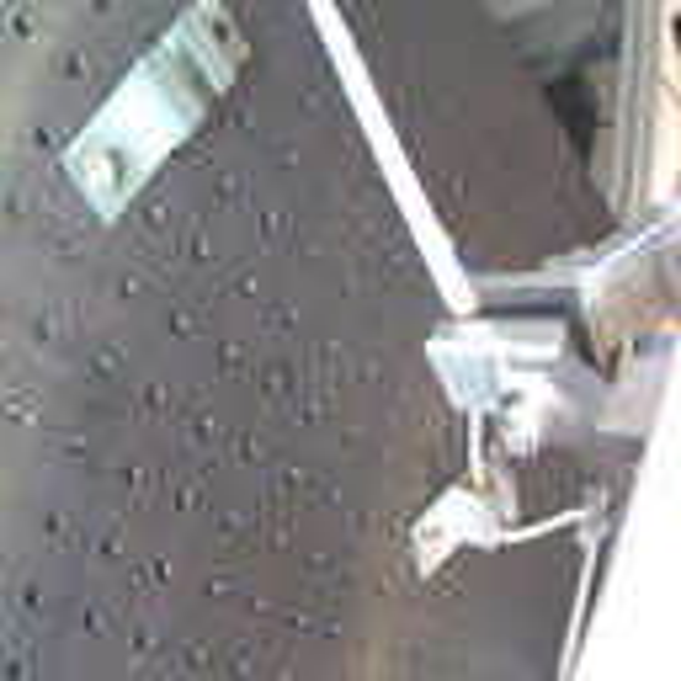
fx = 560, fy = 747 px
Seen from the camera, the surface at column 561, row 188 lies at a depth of 0.408 m.
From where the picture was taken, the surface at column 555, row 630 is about 0.421 m away.
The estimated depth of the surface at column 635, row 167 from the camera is 0.559 m.
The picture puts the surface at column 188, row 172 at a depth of 0.227 m.
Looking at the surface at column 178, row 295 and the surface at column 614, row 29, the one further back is the surface at column 614, row 29.
